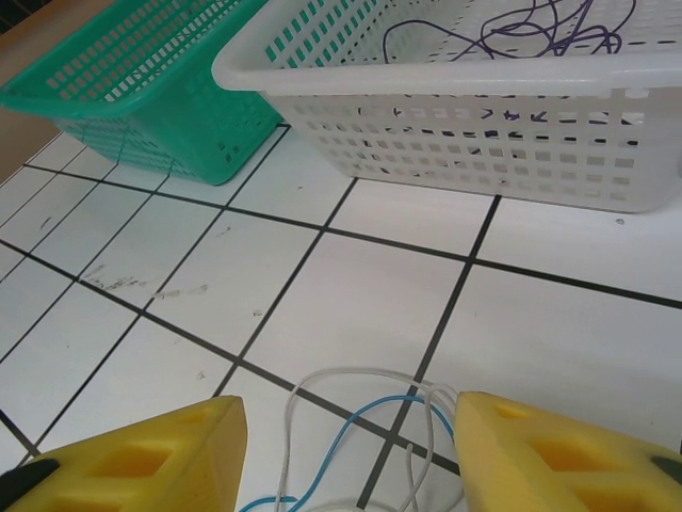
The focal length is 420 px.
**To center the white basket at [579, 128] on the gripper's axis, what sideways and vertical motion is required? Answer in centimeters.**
right: 9.0; up: 4.6

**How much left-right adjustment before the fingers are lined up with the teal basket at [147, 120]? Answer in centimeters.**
left: 12.8

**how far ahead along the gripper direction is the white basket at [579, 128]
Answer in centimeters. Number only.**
9.9

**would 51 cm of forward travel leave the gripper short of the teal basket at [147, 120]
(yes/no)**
No

